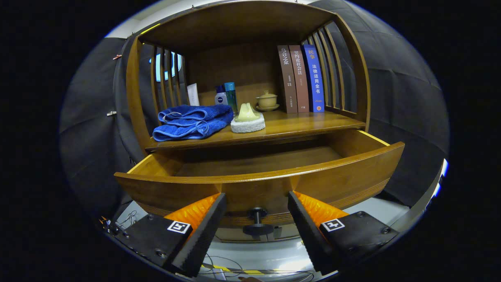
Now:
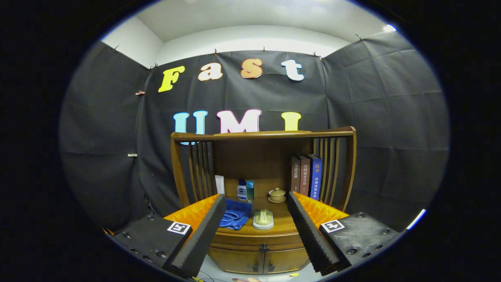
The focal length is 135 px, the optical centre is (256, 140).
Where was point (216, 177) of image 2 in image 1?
[189, 87]
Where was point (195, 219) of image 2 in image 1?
on the gripper
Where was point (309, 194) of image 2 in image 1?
[309, 88]
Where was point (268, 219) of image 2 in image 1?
[254, 112]
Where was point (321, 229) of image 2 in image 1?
on the gripper
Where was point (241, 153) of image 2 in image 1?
[217, 59]
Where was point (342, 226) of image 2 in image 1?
on the gripper
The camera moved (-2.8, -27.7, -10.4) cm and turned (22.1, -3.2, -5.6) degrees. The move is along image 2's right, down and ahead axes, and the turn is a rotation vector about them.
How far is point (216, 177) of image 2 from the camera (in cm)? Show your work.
Match in image 1: (189, 87)
Lens distortion: too large to triangulate
Estimated depth ≈ 61.8 cm
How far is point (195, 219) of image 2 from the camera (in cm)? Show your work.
Match in image 1: it moves with the camera, so can't triangulate
Estimated depth ≈ 8.2 cm
